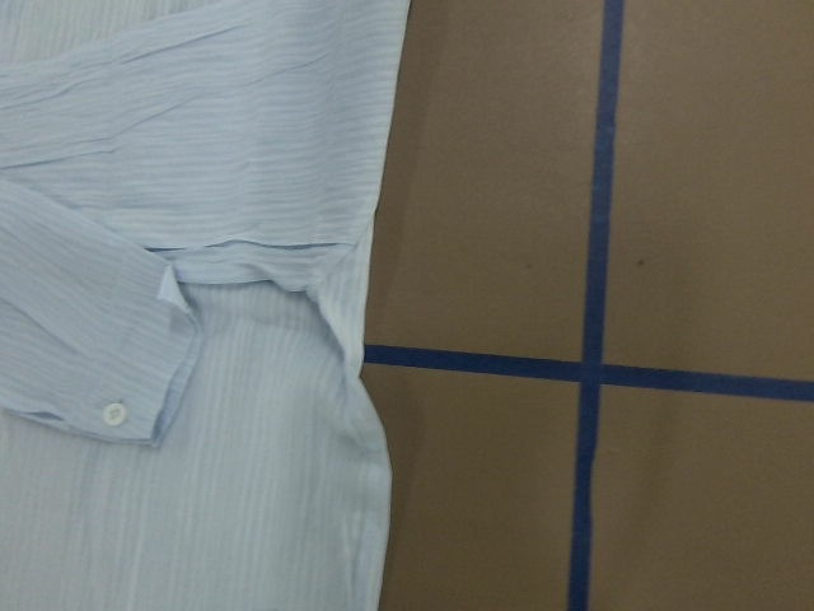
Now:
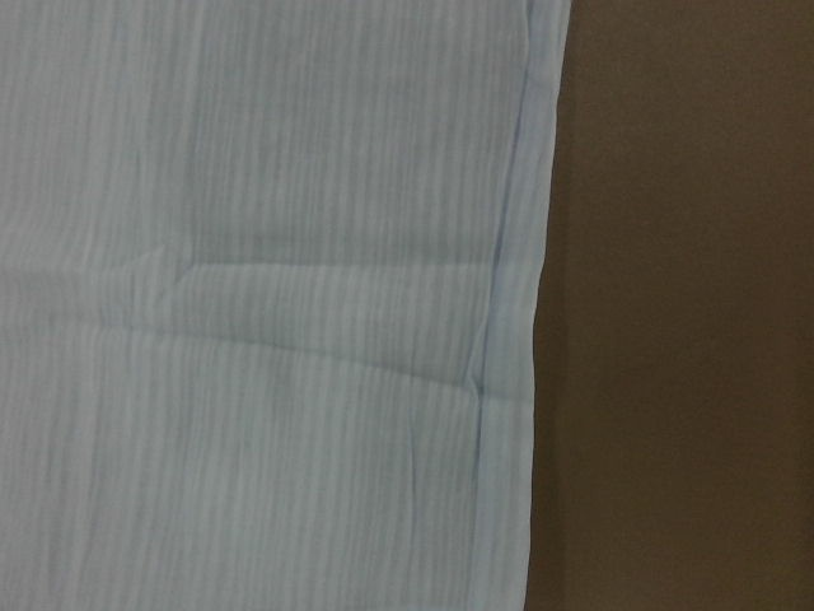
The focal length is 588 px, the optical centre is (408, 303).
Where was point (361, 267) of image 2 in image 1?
out of view
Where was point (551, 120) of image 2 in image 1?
out of view
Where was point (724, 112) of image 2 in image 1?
out of view
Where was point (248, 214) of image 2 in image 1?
out of view
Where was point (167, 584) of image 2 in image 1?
out of view
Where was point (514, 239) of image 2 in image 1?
out of view
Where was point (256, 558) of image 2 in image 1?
out of view
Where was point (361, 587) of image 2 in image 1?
out of view
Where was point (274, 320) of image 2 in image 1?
out of view
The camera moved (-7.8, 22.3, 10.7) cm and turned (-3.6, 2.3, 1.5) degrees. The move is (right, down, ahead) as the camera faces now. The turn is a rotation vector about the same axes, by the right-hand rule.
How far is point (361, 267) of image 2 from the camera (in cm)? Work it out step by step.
Match in image 1: out of view, so can't triangulate
Estimated depth: about 20.2 cm
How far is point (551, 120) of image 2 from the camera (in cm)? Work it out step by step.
Match in image 1: out of view, so can't triangulate
Estimated depth: about 19.7 cm
